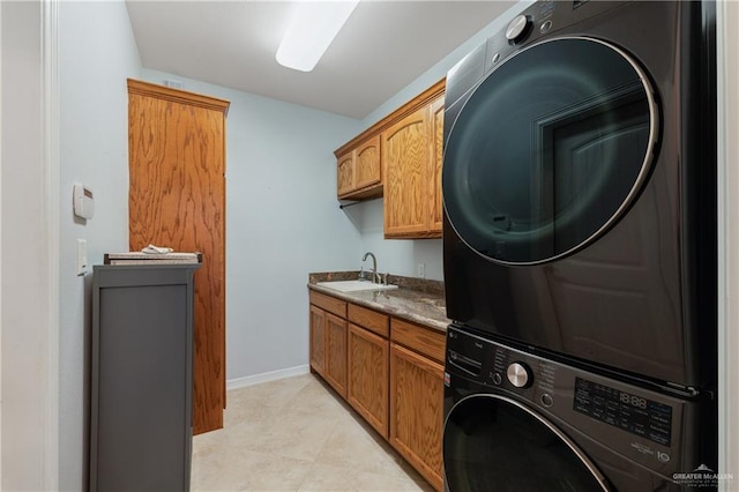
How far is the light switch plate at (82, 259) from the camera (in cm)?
108.5
